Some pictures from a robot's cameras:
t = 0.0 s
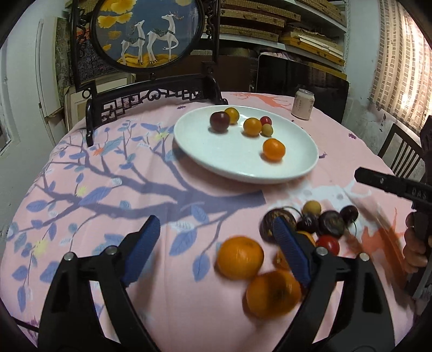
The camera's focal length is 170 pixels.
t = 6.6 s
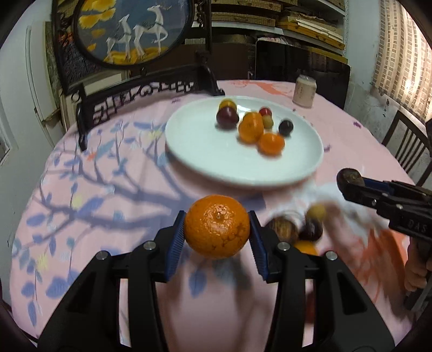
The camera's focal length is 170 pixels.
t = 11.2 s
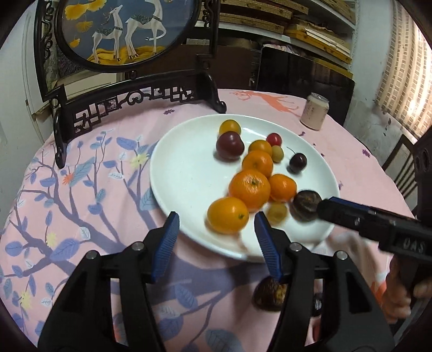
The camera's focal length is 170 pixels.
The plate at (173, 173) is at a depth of 0.201m.
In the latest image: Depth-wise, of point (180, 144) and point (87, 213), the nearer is point (87, 213).
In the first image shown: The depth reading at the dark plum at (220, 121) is 0.302m.
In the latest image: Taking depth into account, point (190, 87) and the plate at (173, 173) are 0.272m apart.
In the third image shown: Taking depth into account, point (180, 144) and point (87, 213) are 0.162m apart.
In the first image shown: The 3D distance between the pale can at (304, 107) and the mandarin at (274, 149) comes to 0.303m.
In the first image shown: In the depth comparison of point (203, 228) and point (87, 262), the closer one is point (87, 262).
